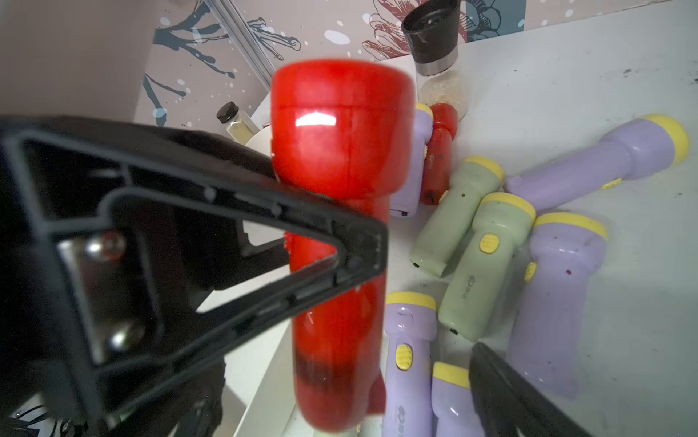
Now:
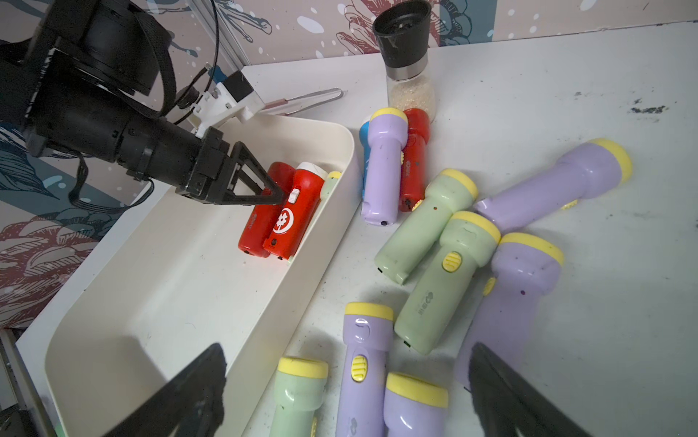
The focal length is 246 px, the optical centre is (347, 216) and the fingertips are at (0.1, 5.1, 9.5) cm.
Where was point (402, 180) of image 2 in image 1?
[425, 173]
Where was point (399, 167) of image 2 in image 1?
[422, 160]
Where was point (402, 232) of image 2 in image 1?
[432, 223]
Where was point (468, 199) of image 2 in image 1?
[495, 182]
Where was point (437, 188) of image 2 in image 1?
[462, 175]
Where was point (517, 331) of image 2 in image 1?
[568, 314]
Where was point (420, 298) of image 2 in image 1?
[461, 283]
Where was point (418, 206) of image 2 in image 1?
[445, 196]
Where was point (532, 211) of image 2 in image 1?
[570, 189]
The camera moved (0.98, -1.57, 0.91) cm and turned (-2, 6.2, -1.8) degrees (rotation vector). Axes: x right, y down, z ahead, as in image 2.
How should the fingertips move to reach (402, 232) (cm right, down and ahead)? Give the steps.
Same point in image 1: (432, 223)
Lens distortion: small
Without the rotation = (432, 223) rotated by (2, -6.2, 1.8) degrees = (403, 216)
Parallax in y = 216 - 232 = -16 px
Pixels from centre = 216 - 216 = 0 px
Depth = (focal length * move down - pixels from centre * move ahead) / parallax = (246 * (-1.57) - 0 * 0.91) / (-16) = (-386.22 - 0) / (-16) = -386.22 / (-16) = 24.1 cm
Right of the camera = (x - centre x) * depth / focal length = (402 - 347) * 24.1 / 246 = 5.4 cm
Down from the camera = (y - centre y) * depth / focal length = (232 - 216) * 24.1 / 246 = 1.6 cm
From the fingertips = (right, down, depth) - fingertips = (5.4, 1.6, 24.1) - (0.1, 5.1, 9.5) = (5.3, -3.5, 14.6) cm
Between the fingers? no
